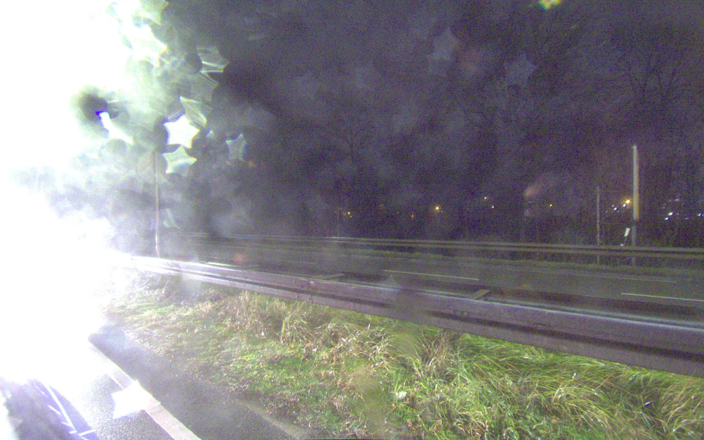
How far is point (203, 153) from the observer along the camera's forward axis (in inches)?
2865

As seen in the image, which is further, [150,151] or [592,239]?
[592,239]

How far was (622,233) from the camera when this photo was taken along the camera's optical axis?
38.7 ft

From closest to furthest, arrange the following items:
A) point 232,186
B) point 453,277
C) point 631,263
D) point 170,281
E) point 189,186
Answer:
point 170,281, point 453,277, point 631,263, point 189,186, point 232,186

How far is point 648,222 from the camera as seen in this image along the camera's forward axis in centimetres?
1290

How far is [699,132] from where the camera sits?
28.7 metres

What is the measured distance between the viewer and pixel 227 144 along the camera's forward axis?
6627 centimetres

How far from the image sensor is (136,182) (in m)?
54.7

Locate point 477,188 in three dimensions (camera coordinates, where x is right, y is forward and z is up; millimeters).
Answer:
(9910, 27678, 2219)

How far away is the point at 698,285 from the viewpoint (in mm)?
9396

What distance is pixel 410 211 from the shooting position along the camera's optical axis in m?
37.2

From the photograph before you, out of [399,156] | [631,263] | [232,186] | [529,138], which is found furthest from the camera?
[232,186]

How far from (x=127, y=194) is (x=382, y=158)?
38.4m

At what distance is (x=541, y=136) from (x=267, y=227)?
2050 centimetres

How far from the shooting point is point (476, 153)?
1021 inches

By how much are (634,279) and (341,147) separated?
40841mm

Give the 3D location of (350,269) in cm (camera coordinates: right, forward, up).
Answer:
(12, 1169, -158)

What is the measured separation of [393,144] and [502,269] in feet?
78.0

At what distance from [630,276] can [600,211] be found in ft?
7.86

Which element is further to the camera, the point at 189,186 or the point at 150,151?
the point at 189,186

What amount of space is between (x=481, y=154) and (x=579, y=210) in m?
12.5

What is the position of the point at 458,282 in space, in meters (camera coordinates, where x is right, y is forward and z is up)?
(2.66, 8.73, -1.49)

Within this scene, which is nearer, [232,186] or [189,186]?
[189,186]
